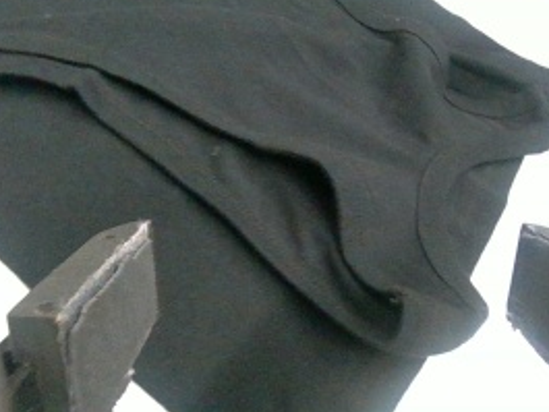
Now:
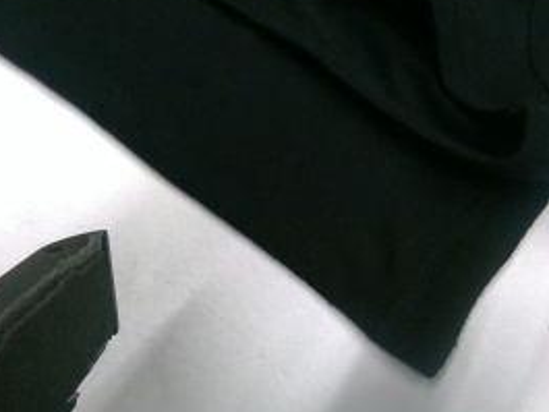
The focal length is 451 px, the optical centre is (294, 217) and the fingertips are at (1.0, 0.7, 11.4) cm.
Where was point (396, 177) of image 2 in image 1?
[297, 343]
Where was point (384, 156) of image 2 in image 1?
[287, 321]
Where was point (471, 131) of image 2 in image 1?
[362, 303]
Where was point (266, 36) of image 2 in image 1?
[192, 196]
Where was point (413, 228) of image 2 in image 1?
[308, 395]
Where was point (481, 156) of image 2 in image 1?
[368, 333]
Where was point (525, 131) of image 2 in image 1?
[402, 321]
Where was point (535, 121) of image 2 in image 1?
[410, 314]
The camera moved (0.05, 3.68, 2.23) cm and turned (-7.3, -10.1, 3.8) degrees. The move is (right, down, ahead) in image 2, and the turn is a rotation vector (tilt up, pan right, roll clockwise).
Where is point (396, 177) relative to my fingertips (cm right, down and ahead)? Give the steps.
Match in image 1: (297, 343)
Lens distortion: small
Corrected for the turn = (297, 343) rotated by (7.3, 10.1, -3.8) degrees = (383, 281)
Shift in y = 281 − 177 = 104 px
Pixels from centre = 281 − 217 = 64 px
Depth = (focal length × move down − pixels from centre × move ahead) / shift = (451 × 3.68 − 64 × 2.23) / 104 = (1659.68 − 142.72) / 104 = 1516.96 / 104 = 14.6 cm
Right of the camera = (x − centre x) × depth / focal length = (396 − 294) × 14.6 / 451 = 3.3 cm
Down from the camera = (y − centre y) × depth / focal length = (177 − 217) × 14.6 / 451 = -1.3 cm
Offset = (right, down, depth) − fingertips = (3.3, -1.3, 14.6) − (1.0, 0.7, 11.4) = (2.3, -2.0, 3.2) cm
Between the fingers? no
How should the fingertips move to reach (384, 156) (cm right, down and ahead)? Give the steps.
Match in image 1: (287, 321)
Lens distortion: small
Corrected for the turn = (287, 321) rotated by (7.3, 10.1, -3.8) degrees = (372, 260)
Shift in y = 260 − 156 = 104 px
Pixels from centre = 260 − 217 = 43 px
Depth = (focal length × move down − pixels from centre × move ahead) / shift = (451 × 3.68 − 43 × 2.23) / 104 = (1659.68 − 95.89) / 104 = 1563.79 / 104 = 15.0 cm
Right of the camera = (x − centre x) × depth / focal length = (384 − 294) × 15.0 / 451 = 3.0 cm
Down from the camera = (y − centre y) × depth / focal length = (156 − 217) × 15.0 / 451 = -2.0 cm
Offset = (right, down, depth) − fingertips = (3.0, -2.0, 15.0) − (1.0, 0.7, 11.4) = (2.0, -2.7, 3.6) cm
Between the fingers? no
